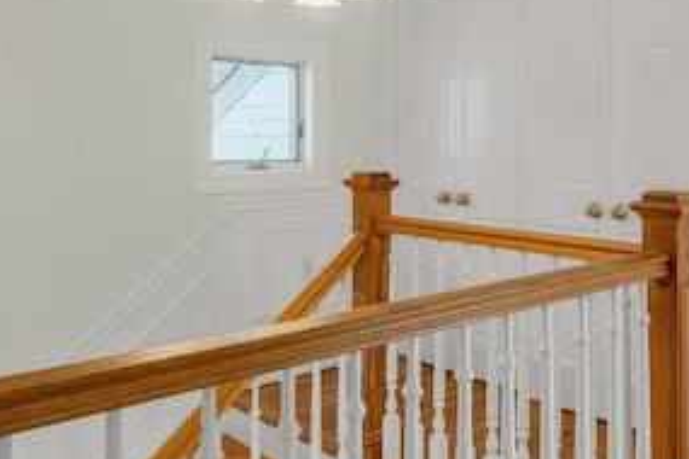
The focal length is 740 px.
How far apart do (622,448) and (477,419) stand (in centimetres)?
138

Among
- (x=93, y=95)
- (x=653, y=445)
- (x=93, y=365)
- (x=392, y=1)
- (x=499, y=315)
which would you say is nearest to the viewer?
(x=93, y=365)

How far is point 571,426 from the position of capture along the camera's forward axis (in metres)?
3.05

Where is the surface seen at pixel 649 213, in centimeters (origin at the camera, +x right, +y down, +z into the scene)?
(79, -4, 182)

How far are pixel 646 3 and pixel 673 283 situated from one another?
154 centimetres

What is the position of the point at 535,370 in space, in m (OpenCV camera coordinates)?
(0.90, 0.65, 3.44)

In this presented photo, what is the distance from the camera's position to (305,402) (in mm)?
3540

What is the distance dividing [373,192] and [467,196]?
46.6 inches

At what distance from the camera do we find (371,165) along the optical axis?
13.8 ft

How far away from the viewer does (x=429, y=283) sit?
3929 mm

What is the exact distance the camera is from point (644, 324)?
1776 mm

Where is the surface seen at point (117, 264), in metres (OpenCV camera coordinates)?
(-0.93, 0.13, 3.39)

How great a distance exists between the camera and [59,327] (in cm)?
327

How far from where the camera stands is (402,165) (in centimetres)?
414

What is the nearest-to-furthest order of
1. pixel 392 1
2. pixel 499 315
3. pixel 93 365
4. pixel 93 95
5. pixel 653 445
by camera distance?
pixel 93 365
pixel 499 315
pixel 653 445
pixel 93 95
pixel 392 1

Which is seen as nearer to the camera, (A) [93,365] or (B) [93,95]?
(A) [93,365]

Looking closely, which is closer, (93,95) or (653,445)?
(653,445)

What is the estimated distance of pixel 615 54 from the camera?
9.74 ft

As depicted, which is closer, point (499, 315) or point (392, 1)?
point (499, 315)

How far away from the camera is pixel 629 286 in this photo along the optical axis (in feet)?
5.72

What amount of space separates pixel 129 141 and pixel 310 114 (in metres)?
0.96

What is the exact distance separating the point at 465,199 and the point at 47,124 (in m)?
1.88

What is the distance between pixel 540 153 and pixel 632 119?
0.52 m
